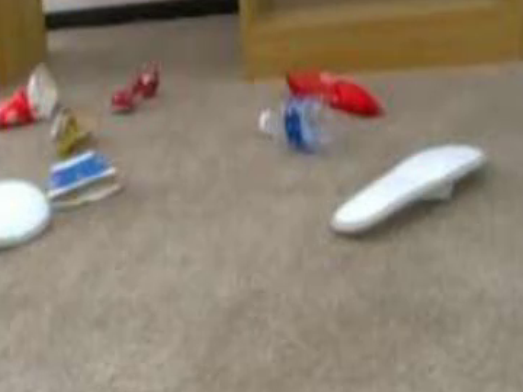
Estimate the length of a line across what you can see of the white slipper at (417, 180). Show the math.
Real size ≈ 22.2 cm
Edges: (334, 215), (484, 154)
Apparent size = √((484 - 334)² + (215 - 154)²) = 162 px
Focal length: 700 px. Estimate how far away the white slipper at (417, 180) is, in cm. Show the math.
Depth = focal length × real size / apparent size = 700 × 22.2 / 162 = 95.9 cm
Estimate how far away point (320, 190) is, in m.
1.002
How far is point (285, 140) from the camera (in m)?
1.180
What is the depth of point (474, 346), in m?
0.670
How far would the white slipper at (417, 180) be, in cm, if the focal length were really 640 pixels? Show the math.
Depth = focal length × real size / apparent size = 640 × 22.2 / 162 = 87.7 cm
